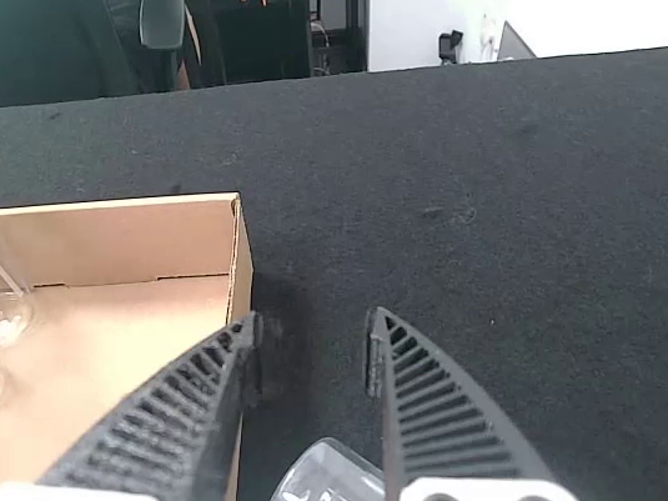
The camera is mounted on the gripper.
Q1. Depth-wise, how much farther is pixel 180,1 than pixel 40,204 in cm? Number only.
A1. 65.7

Q2. Q: distance between pixel 93,49 and pixel 180,1 in cm? Number only.
A2. 36.9

Q3. For my depth test, please say which of pixel 395,417 and pixel 93,49 is the farther object.
A3. pixel 93,49

Q4. which of pixel 572,188 and pixel 442,436 does the camera see from farther away
A4. pixel 572,188

Q5. Checking: how far is pixel 329,229 from my camera right now in cm? Number only.
A5. 31.6

Q6. Please estimate how far pixel 40,204 lies from pixel 395,417. Use cm. Number only.
A6. 32.0

Q7. So how far is pixel 572,188 from pixel 329,229 in cm? Number only.
A7. 13.9

